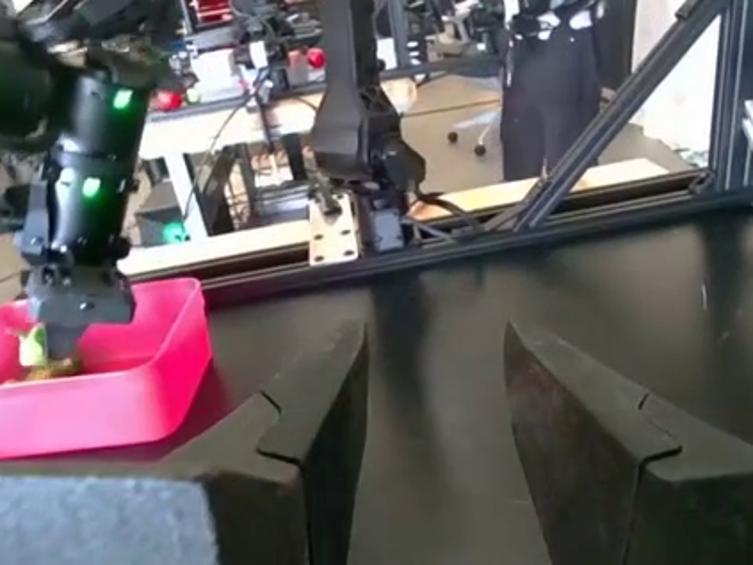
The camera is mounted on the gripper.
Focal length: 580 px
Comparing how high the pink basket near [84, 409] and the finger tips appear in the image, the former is lower.
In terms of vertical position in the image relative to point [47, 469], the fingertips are further up.
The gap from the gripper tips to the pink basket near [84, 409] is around 36.0 centimetres.
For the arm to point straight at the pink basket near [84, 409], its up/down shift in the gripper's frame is 17.7 centimetres down.
